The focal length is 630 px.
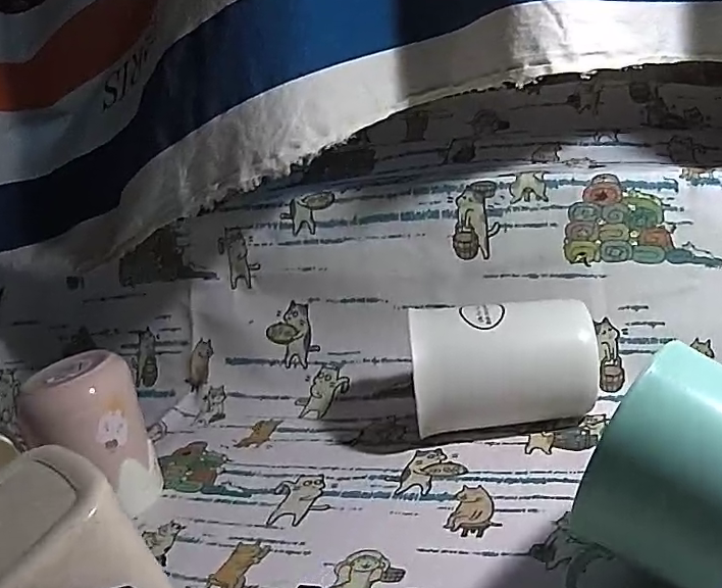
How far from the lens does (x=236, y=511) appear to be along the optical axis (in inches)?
13.50

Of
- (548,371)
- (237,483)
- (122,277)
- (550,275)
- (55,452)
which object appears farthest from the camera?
(122,277)

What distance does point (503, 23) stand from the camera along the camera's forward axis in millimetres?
339

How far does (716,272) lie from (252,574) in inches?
13.42

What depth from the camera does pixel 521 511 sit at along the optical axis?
289 mm

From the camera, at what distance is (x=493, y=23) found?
0.345 m

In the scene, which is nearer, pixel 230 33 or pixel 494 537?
pixel 494 537

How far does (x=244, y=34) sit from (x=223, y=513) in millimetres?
279

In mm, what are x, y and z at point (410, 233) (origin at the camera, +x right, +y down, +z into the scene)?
(35, -44, 454)

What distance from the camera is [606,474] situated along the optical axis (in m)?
0.195

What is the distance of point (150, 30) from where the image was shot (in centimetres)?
45.7

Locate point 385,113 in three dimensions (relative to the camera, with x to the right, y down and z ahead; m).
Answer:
(0.011, -0.117, 0.399)

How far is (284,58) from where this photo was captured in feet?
1.177

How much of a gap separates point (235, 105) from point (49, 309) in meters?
0.356

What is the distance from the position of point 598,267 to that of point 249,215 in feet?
0.892

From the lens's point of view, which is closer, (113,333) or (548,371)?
(548,371)

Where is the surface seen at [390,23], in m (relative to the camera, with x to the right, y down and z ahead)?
(0.009, -0.179, 0.389)

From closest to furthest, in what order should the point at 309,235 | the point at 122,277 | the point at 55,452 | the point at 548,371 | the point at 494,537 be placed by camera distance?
1. the point at 55,452
2. the point at 494,537
3. the point at 548,371
4. the point at 309,235
5. the point at 122,277

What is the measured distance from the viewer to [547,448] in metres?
0.346

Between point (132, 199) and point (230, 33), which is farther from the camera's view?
point (132, 199)

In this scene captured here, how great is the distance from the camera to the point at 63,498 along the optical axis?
6.02 inches

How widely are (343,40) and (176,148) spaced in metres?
0.122

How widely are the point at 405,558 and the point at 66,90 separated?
0.505 metres
